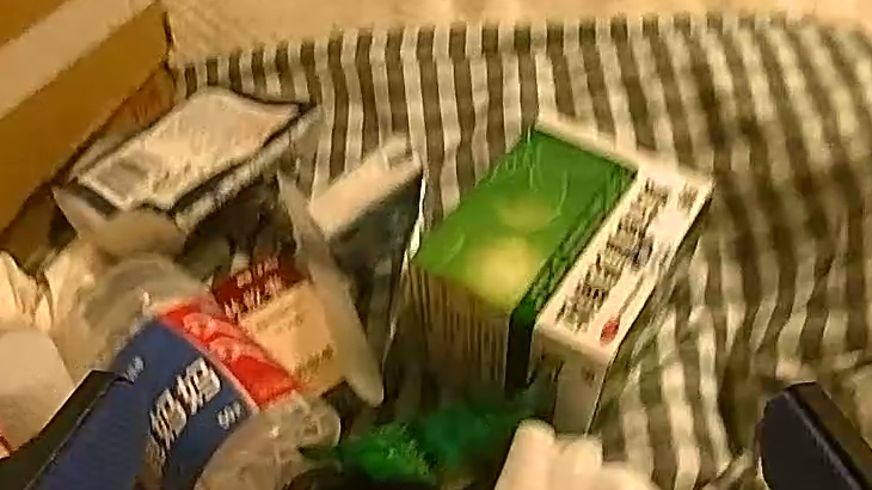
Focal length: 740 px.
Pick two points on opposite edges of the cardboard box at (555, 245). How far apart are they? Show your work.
Actual span ≈ 10.2 cm
Endpoints: (489, 381), (607, 141)
Span in the image = √((607 - 489)² + (381 - 141)²) = 267 px
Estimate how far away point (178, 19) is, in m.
0.502
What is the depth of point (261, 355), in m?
0.234
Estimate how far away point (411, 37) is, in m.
0.442
